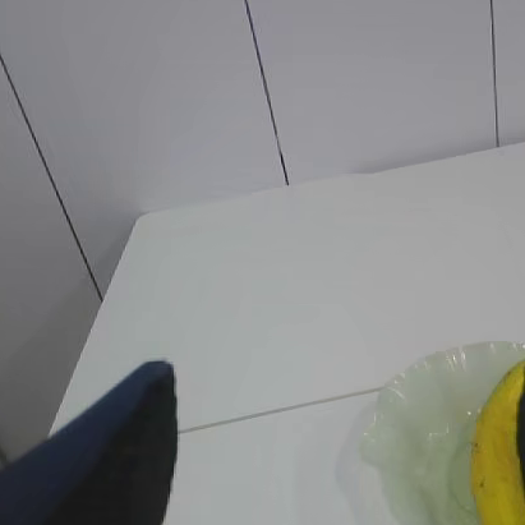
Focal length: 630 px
<question>With 60 cm more along my pointing direction, would I still be short of the banana @ (x=496, y=479)? Write 1 for yes and 0 for no.</question>
<answer>0</answer>
<question>Up or down, in the image from the gripper's camera, to point the fingers at the banana @ (x=496, y=479)?</question>
<answer>Down</answer>
<question>left/right distance from the fingertips to the banana @ (x=496, y=479)</question>
<answer>11.2 cm right</answer>
